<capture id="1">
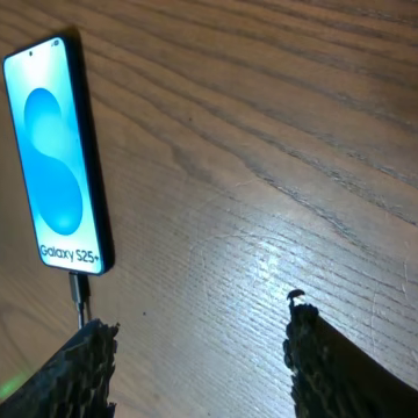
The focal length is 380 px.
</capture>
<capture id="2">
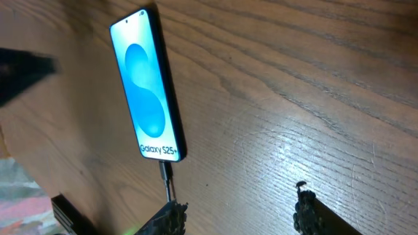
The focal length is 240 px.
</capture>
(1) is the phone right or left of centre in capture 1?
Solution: left
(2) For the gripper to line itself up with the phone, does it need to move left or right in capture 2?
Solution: left
